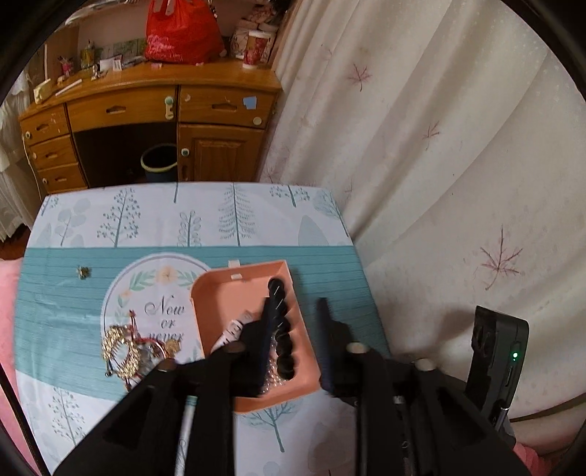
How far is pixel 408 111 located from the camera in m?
0.268

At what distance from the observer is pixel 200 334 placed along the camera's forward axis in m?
0.227

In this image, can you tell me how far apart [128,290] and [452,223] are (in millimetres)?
433

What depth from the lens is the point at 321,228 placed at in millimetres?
425

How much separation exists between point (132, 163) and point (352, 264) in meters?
1.320

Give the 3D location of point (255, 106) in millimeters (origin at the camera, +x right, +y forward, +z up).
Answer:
(-128, 667, 494)

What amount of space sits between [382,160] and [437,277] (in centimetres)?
20.6

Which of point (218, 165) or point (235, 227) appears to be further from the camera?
point (218, 165)

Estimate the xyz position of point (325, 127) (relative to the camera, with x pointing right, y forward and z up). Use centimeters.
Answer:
(7.5, 44.7, 26.7)

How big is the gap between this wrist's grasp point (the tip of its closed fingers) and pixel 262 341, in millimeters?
53

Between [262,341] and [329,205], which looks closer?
[262,341]

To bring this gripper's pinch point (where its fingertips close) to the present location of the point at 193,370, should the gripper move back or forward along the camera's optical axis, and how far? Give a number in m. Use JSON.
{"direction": "back", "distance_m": 0.066}

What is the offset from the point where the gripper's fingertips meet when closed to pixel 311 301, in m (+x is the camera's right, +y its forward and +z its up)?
(0.031, 0.211, -0.048)

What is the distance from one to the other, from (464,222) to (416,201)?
12.4cm

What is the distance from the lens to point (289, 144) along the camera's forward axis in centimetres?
61.0

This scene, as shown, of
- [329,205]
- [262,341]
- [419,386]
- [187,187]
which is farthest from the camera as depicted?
[329,205]

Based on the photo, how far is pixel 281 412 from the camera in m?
0.240

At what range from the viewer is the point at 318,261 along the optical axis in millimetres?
384

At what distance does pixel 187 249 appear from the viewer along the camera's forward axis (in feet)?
1.049

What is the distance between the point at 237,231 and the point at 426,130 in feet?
1.143

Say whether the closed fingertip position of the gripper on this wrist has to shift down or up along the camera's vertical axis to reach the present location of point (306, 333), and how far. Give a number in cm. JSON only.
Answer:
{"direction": "down", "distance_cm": 7.0}

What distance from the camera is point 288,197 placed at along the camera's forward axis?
0.441 meters

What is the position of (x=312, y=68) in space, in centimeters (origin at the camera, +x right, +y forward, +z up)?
(5.4, 45.5, 47.6)

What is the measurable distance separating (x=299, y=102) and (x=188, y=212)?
43.8 cm

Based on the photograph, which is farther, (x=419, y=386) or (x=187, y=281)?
(x=187, y=281)

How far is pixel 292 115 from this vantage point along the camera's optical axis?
582 millimetres

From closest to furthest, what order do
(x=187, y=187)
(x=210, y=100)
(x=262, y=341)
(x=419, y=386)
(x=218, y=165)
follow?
(x=419, y=386) → (x=262, y=341) → (x=187, y=187) → (x=210, y=100) → (x=218, y=165)
